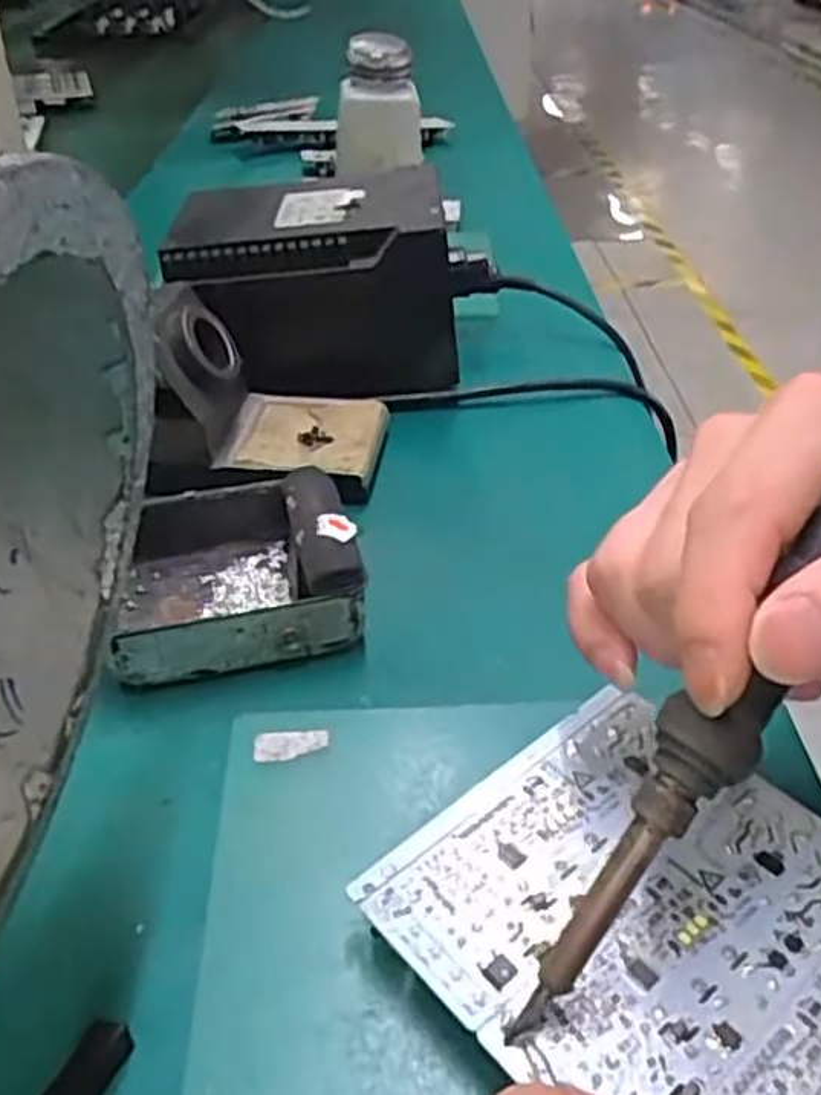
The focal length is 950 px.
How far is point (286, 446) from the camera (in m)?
0.441
